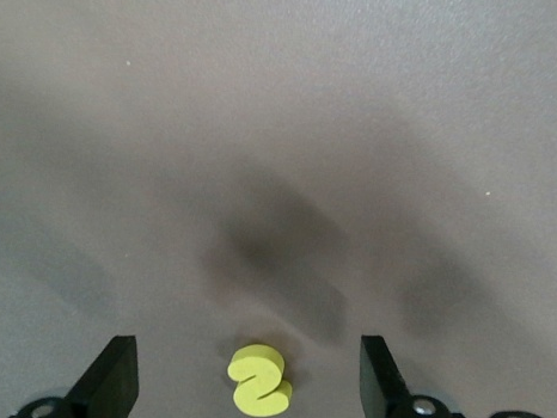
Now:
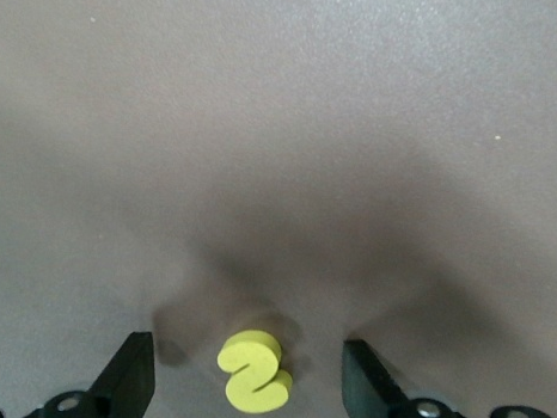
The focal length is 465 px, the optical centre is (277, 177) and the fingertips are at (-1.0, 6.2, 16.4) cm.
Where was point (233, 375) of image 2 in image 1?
[241, 384]
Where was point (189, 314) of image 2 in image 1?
[201, 322]
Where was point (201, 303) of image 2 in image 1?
[212, 310]
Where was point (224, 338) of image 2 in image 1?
[233, 350]
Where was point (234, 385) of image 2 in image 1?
[242, 392]
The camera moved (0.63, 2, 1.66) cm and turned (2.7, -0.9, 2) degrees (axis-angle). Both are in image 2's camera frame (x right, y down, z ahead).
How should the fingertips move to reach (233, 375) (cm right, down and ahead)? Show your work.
In image 1: (241, 384)
Lens distortion: small
Without the rotation = (241, 384) rotated by (-2.7, 0.9, -2) degrees = (255, 412)
Disparity in y = 412 - 375 = 37 px
Pixels from centre = 412 - 177 = 235 px
Depth = (focal length * move down - pixels from centre * move ahead) / disparity = (465 * 2 - 235 * 1.66) / 37 = (930 - 390.1) / 37 = 539.9 / 37 = 14.6 cm
Right of the camera = (x - centre x) * depth / focal length = (233 - 277) * 14.6 / 465 = -1.4 cm
Down from the camera = (y - centre y) * depth / focal length = (375 - 177) * 14.6 / 465 = 6.2 cm
From the fingertips = (right, down, depth) - fingertips = (-1.4, 6.2, 14.6) - (-1.0, 6.2, 16.4) = (-0.4, 0.0, -1.8) cm
Between the fingers? yes
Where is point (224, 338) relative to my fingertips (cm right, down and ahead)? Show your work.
In image 1: (233, 350)
Lens distortion: small
Without the rotation = (233, 350) rotated by (-2.7, 0.9, -2) degrees = (246, 377)
Disparity in y = 377 - 338 = 39 px
Pixels from centre = 377 - 177 = 200 px
Depth = (focal length * move down - pixels from centre * move ahead) / disparity = (465 * 2 - 200 * 1.66) / 39 = (930 - 332) / 39 = 598 / 39 = 15.3 cm
Right of the camera = (x - centre x) * depth / focal length = (224 - 277) * 15.3 / 465 = -1.7 cm
Down from the camera = (y - centre y) * depth / focal length = (338 - 177) * 15.3 / 465 = 5.3 cm
From the fingertips = (right, down, depth) - fingertips = (-1.7, 5.3, 15.3) - (-1.0, 6.2, 16.4) = (-0.7, -0.9, -1.1) cm
Between the fingers? maybe
